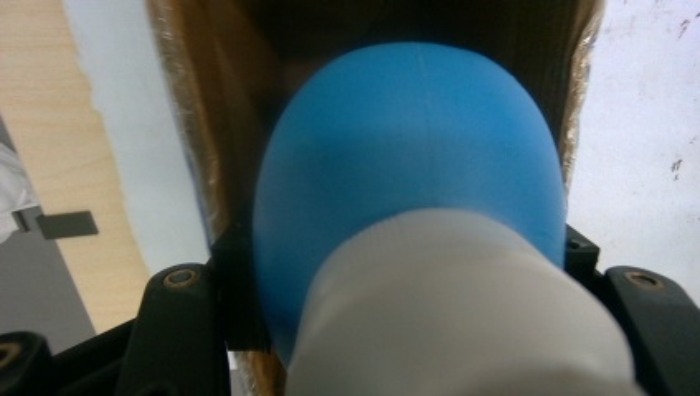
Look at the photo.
How far does the surface at <600, 235> lie from the point of view of this shot?
Options: 11.2 inches | 51.9 inches | 24.1 inches | 111.5 inches
11.2 inches
Taking depth into account, what's the distance between the surface at <662, 358> and the surface at <436, 126>?
Options: 1.1 inches | 2.2 inches
2.2 inches
how far between the surface at <235, 25> and the surface at <600, 235>
Options: 7.4 inches | 31.1 inches | 11.9 inches | 19.2 inches
11.9 inches
